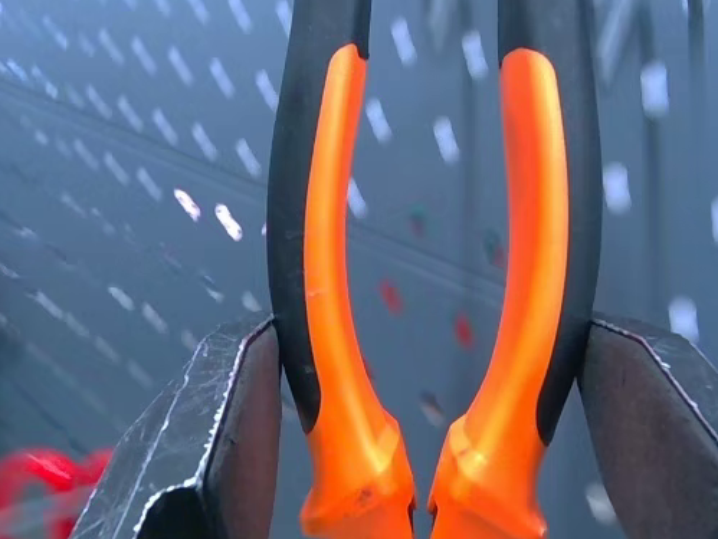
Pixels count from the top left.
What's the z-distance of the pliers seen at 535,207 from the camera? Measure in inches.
3.3 inches.

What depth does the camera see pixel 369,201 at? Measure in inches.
6.8 inches.

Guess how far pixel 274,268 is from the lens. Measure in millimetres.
89 millimetres.

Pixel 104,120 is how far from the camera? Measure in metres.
0.238 metres.

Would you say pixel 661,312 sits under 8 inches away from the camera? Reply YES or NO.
YES.

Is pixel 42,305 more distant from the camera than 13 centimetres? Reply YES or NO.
YES.

